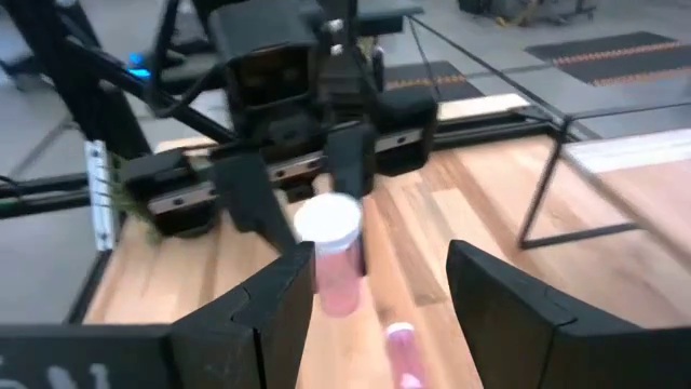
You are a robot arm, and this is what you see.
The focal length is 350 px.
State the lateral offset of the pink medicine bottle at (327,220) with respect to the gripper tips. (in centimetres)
1.9cm to the left.
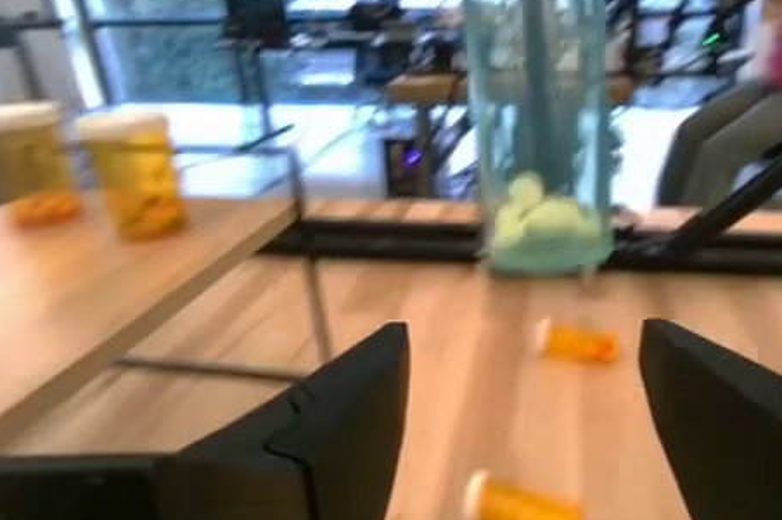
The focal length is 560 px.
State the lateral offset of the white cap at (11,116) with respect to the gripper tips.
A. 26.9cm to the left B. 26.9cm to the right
A. 26.9cm to the left
